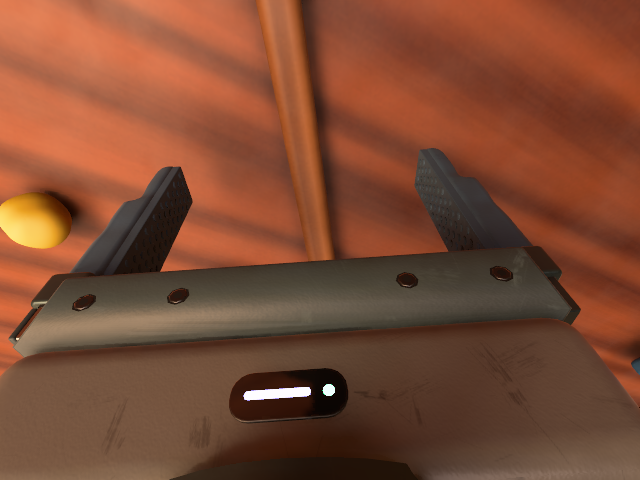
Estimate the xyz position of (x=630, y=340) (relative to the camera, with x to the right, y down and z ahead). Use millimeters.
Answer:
(299, 97, 319)

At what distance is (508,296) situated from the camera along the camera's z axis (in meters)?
0.068

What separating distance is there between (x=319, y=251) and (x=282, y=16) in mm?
125

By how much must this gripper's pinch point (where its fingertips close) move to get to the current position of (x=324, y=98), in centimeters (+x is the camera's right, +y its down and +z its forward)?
(1.1, -3.9, 0.4)

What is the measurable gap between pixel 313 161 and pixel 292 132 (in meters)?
0.019

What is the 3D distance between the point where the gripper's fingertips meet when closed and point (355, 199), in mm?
52

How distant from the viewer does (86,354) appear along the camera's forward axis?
62mm

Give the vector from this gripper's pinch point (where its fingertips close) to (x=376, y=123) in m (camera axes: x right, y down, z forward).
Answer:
(0.038, -0.030, 0.013)

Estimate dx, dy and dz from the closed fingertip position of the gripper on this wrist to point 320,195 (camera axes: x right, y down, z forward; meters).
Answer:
(0.009, 0.006, 0.024)

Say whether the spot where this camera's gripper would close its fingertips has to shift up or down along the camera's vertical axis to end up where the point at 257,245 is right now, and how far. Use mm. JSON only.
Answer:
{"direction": "down", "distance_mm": 35}

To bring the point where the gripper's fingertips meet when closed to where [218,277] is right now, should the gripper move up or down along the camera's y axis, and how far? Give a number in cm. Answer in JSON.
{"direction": "down", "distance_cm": 4.0}

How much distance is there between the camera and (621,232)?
23.0cm

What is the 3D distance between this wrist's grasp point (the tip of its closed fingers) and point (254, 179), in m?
0.042

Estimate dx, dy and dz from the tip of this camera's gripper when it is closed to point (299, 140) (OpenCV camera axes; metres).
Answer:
(-0.001, -0.018, 0.002)

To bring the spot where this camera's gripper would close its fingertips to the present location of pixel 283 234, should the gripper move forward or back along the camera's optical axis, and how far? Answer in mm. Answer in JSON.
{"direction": "forward", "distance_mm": 56}

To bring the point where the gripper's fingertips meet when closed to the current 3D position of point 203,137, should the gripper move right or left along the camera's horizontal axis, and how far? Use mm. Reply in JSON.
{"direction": "left", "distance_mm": 52}

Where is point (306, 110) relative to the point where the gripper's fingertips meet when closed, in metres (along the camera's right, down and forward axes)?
(0.003, -0.030, -0.006)

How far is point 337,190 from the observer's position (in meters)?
0.198

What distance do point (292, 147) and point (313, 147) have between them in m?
0.011

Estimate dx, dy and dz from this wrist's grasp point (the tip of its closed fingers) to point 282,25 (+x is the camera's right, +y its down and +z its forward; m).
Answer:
(-0.006, -0.055, -0.028)
